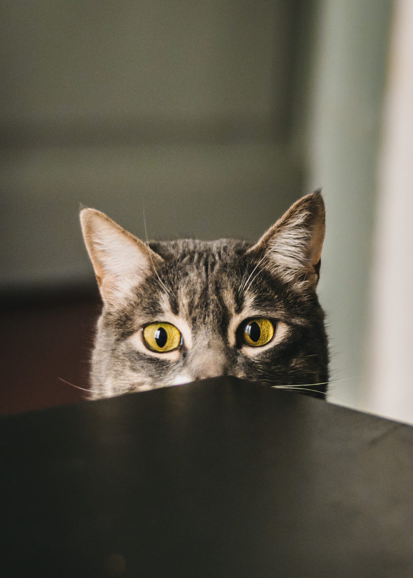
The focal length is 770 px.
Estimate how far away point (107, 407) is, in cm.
19.0
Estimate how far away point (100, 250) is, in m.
0.326
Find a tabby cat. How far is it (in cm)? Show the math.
Position in the image: (209, 307)
Edges: (103, 312), (316, 300)
Size in the image = sqrt((316 - 103)^2 + (312 - 300)^2) = 213 px
Real size ≈ 8.8 cm
Distance from the camera = focal length * real size / size in the image = 770 * 8.8 / 213 = 31.8 cm
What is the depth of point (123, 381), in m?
0.316
